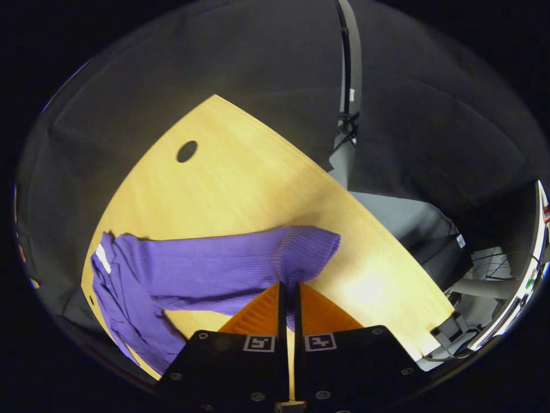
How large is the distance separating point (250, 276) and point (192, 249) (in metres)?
0.109

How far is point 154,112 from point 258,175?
12.92 inches

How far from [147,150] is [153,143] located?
0.027 meters

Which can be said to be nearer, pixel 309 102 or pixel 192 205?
pixel 192 205

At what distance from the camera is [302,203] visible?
0.779ft

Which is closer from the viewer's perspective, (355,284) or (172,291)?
(355,284)

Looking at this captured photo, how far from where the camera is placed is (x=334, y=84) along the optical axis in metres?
0.409

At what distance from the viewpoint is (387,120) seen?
51.0cm

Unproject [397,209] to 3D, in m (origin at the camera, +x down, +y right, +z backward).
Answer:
(0.016, 0.776, -0.981)

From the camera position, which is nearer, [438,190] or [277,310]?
[277,310]

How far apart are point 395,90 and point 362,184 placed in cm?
80.0

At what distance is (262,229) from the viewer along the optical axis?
24.4 centimetres

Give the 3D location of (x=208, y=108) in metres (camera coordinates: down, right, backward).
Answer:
(-0.279, -0.168, -0.378)

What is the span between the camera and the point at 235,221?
26.1cm

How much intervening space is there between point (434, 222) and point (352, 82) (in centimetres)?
103.9

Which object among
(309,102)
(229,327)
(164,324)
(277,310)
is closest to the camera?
(229,327)

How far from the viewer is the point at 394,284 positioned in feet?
0.557

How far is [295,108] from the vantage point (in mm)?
519

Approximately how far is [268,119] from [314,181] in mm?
441

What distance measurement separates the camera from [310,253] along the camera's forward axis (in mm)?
151

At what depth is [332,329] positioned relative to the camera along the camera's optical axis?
0.072 meters

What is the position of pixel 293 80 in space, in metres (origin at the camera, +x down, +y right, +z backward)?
(-0.398, 0.046, -0.395)

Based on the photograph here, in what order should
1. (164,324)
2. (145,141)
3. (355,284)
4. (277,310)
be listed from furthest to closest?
(145,141) → (164,324) → (355,284) → (277,310)
